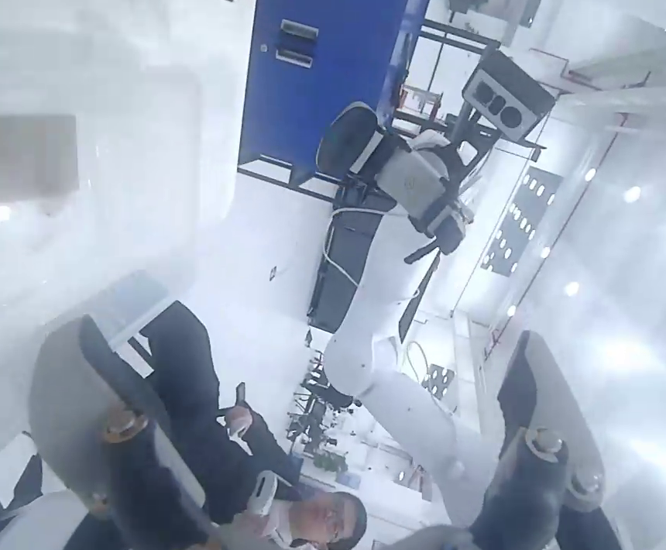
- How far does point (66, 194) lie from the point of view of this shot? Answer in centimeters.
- 32 centimeters.
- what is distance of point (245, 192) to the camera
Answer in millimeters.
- 2481 millimeters.
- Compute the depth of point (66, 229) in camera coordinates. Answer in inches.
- 13 inches.
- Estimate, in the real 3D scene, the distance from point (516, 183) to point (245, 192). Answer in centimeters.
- 524 centimeters.
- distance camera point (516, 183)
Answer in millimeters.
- 6182 millimeters.
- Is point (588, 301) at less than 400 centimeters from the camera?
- No.
